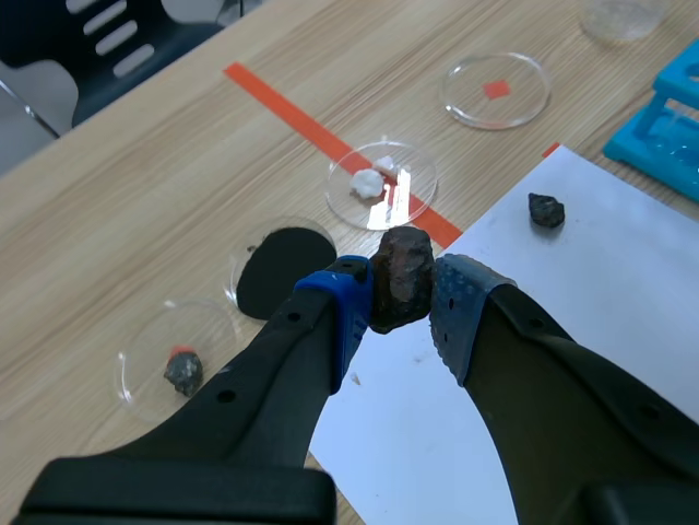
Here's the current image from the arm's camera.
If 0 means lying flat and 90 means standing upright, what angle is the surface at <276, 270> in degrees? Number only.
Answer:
7
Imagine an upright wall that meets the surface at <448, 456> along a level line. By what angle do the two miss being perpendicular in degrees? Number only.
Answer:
1
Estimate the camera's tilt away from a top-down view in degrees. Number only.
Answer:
29
